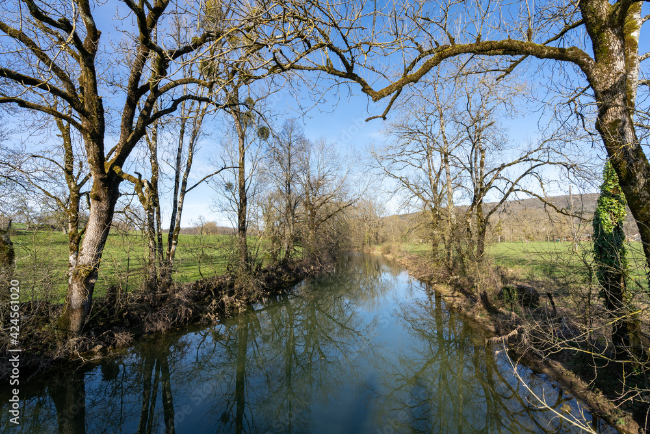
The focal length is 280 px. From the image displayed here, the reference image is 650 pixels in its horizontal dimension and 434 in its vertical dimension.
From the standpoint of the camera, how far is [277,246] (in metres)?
14.7

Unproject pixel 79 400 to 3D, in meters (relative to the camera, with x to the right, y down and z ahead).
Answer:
(-4.50, 3.36, 5.12)

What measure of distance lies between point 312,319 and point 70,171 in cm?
926

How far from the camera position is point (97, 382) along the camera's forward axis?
573 centimetres

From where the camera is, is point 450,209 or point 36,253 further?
point 450,209

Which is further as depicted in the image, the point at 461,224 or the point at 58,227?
the point at 461,224

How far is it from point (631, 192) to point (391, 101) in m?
2.72

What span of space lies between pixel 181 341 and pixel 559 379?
924cm

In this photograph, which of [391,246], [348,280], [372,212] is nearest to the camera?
[348,280]

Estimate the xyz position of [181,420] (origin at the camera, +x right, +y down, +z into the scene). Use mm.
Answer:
(-2479, 3503, 4809)

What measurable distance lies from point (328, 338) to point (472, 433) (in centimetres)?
499

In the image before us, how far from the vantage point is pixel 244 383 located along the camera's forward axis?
241 inches

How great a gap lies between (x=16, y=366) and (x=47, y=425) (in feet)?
5.04

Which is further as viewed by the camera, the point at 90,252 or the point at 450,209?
the point at 450,209

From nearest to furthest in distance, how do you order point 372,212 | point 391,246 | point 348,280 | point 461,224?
point 461,224, point 348,280, point 391,246, point 372,212

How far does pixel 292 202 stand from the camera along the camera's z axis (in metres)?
18.3

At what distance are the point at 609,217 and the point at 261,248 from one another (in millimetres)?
11385

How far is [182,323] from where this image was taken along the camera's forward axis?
8.79 meters

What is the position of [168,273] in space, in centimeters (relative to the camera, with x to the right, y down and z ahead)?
(-485, 175, 866)

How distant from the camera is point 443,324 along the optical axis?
9.83m

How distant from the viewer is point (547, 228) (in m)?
7.79

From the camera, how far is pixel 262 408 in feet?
17.3

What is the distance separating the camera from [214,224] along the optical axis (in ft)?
45.0
